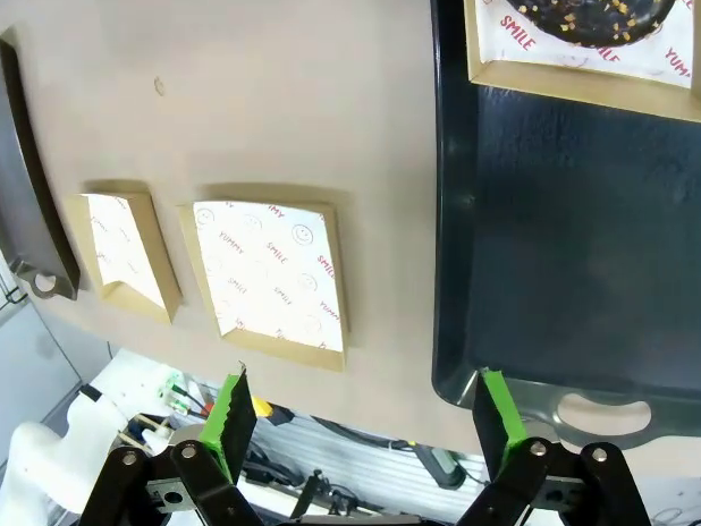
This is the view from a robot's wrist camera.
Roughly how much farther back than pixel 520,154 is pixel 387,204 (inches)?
2.0 inches
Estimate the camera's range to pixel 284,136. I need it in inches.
10.4 inches
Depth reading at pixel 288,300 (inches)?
13.6 inches
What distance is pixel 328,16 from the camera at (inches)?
8.2 inches
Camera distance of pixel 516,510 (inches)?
2.7 inches
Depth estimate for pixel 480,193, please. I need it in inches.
9.1 inches
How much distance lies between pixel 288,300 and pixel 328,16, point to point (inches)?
8.9 inches
